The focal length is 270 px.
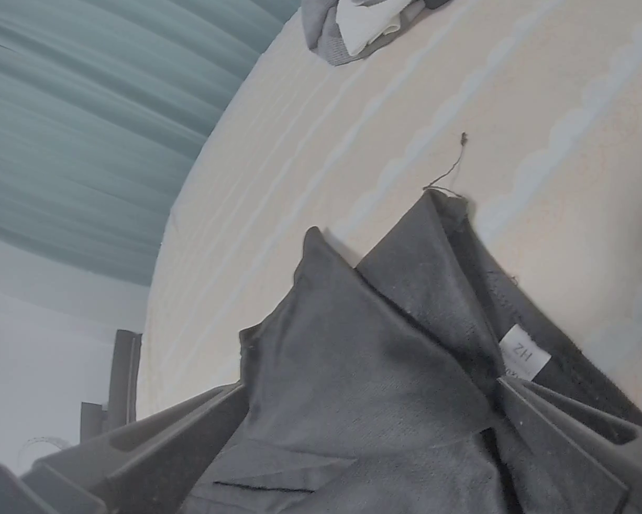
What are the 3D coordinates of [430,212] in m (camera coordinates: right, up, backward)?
(0.055, 0.023, -0.129)

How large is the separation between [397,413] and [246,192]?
1.202 ft

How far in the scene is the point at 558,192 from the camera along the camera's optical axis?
0.292 feet

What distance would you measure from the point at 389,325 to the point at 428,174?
0.301ft

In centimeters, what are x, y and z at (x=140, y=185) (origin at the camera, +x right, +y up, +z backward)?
(-120.3, 45.2, -161.3)

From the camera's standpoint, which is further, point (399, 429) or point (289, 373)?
point (289, 373)

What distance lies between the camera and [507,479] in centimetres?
6.5

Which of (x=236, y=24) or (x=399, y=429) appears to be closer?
(x=399, y=429)

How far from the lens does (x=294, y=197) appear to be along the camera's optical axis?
272 mm

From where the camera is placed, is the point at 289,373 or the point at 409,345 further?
the point at 289,373

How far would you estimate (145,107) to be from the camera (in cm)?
125.6

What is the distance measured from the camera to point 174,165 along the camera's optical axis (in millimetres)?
1578

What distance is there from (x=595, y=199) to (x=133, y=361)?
266.7 centimetres

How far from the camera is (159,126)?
136.2 centimetres

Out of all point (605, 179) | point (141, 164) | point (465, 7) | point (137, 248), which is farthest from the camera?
point (137, 248)

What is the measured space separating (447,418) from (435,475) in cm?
2.9

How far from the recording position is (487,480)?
0.226ft

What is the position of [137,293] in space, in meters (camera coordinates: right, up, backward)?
(-1.716, -0.335, -2.312)

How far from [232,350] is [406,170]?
0.837 feet

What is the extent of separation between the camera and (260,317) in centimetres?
26.0

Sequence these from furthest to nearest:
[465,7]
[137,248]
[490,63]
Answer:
[137,248], [465,7], [490,63]

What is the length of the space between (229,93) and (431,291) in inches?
63.59

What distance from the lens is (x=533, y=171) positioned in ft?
0.327
